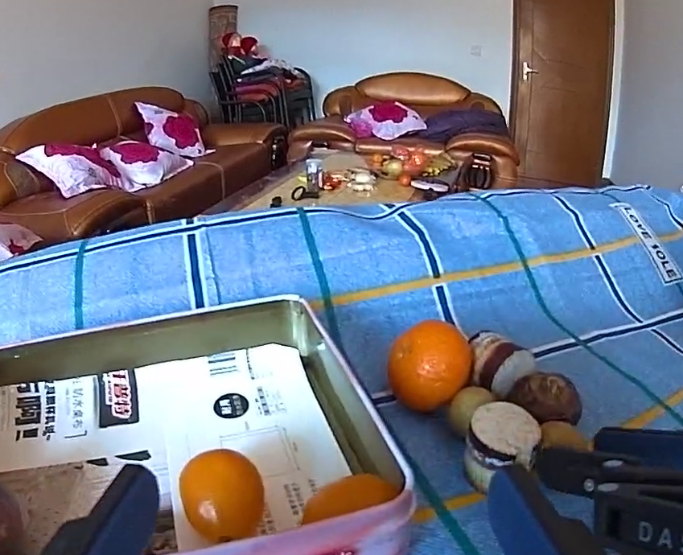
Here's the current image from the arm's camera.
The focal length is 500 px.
What's the depth of the point at (666, 347) in this frame? I need it in meters. Answer in JSON.
Answer: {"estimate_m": 0.30}
I want to know how far the point at (244, 125) is from the camera. I need it in meters. Answer in JSON.
Answer: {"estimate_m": 3.42}
ok so the point at (621, 465) and the point at (337, 100), which one is further away from the camera in this shot
Answer in JSON.
Answer: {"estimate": "point at (337, 100)"}
What's the z-distance of the point at (306, 11) from the camera? I need it in meters. Answer in JSON.
Answer: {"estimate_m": 3.85}
I need the actual distance from the point at (621, 465) to the point at (666, 347), not the on-screen one. I need it in meters. Answer in JSON.
Answer: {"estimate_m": 0.21}
I need to know which of the point at (499, 80) and the point at (494, 389) is farther from the camera. Answer in JSON.
Answer: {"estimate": "point at (499, 80)"}
